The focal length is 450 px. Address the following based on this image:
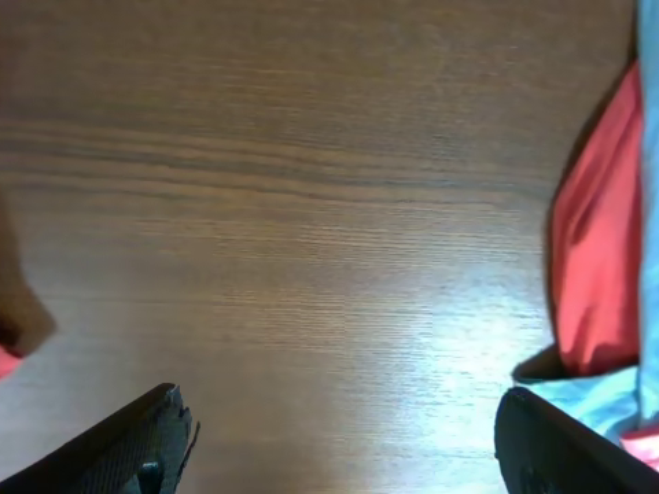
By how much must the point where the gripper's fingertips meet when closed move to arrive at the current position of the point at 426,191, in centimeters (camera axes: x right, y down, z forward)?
(5.5, -6.8, 16.8)

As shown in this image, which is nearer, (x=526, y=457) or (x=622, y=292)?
(x=526, y=457)

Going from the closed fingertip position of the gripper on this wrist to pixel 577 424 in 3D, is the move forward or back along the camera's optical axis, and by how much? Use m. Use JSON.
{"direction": "back", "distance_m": 0.022}

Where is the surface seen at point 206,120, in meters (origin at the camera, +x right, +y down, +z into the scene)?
(-0.068, -0.070, 0.247)

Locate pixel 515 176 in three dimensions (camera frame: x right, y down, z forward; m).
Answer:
(0.111, -0.042, 0.261)

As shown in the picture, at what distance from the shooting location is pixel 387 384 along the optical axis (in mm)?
308

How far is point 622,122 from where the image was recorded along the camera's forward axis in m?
0.24

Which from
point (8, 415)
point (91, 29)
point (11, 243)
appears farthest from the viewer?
point (8, 415)

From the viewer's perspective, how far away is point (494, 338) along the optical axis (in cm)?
29.8

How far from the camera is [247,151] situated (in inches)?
9.97

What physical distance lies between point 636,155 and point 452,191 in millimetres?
105

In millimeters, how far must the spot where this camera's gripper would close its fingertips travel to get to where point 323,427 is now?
243

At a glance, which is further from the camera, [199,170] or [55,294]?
[55,294]

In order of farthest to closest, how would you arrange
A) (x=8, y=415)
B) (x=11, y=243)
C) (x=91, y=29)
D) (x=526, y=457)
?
(x=8, y=415) > (x=11, y=243) > (x=91, y=29) > (x=526, y=457)

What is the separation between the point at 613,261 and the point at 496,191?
0.09 meters

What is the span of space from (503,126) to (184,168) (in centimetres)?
18.3

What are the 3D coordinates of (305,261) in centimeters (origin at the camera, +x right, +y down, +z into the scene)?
(-1.5, 0.9, 27.6)

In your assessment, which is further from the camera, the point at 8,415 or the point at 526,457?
the point at 8,415

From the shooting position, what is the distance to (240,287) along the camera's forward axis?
28.0 centimetres

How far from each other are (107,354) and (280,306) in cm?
11.9

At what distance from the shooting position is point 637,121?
0.795 ft

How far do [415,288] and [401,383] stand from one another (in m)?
0.07

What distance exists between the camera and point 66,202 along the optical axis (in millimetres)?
260

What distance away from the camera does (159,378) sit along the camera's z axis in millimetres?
301

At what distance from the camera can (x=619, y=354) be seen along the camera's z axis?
0.29 metres

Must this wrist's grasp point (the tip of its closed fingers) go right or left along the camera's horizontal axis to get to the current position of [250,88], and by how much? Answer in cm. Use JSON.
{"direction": "left", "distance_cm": 4.5}

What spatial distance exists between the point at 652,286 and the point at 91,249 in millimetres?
341
